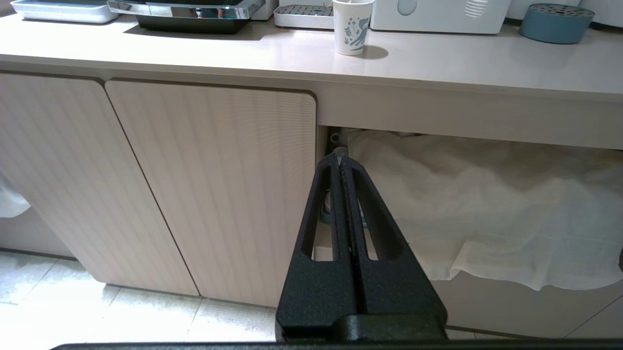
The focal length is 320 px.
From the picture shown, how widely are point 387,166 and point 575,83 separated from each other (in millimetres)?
413

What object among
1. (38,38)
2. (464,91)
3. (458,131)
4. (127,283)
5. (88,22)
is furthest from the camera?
(127,283)

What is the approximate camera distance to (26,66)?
60.6cm

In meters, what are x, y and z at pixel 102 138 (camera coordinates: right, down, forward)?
(-0.458, -0.085, 0.691)

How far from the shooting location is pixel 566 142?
1.847 ft

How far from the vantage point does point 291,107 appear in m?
0.575

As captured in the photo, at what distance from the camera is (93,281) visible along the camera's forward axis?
1208 millimetres

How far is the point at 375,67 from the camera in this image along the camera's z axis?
55.2 centimetres

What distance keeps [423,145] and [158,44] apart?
0.670 m

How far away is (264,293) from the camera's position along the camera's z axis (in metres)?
1.048

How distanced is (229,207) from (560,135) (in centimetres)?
69.5

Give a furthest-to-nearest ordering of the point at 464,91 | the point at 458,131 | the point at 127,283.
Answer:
the point at 127,283, the point at 458,131, the point at 464,91

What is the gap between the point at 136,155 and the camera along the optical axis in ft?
2.333

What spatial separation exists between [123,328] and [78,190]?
1.813 ft

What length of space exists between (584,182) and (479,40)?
43.7 centimetres

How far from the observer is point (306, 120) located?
1.933 feet

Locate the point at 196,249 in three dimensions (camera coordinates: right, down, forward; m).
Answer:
(-0.339, 0.210, 0.930)

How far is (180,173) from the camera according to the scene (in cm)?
72.6

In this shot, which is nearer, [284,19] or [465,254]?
[284,19]

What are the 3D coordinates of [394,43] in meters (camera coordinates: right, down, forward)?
(0.166, -0.271, 0.641)

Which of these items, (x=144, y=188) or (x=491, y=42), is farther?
(x=144, y=188)

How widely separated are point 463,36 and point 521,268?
1.935 feet

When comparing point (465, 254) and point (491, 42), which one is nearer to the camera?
point (491, 42)
